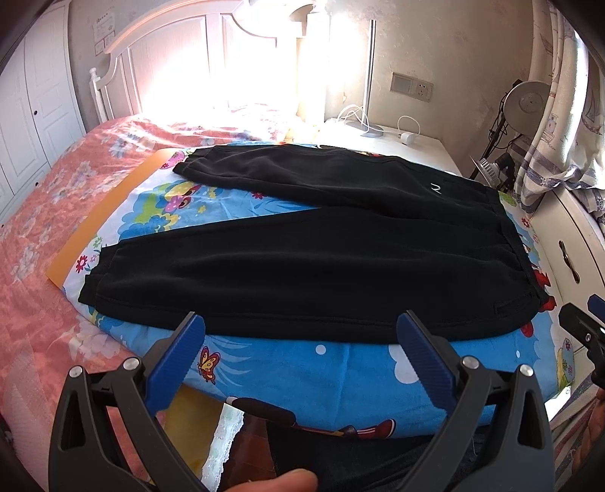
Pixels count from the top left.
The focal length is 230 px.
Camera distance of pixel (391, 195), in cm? 37.9 centimetres
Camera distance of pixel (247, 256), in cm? 33.8 centimetres
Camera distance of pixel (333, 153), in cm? 52.2 centimetres
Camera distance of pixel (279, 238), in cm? 36.8 centimetres
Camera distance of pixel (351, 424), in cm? 20.9 centimetres
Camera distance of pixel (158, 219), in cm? 41.6 centimetres
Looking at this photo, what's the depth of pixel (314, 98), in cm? 80.6 centimetres
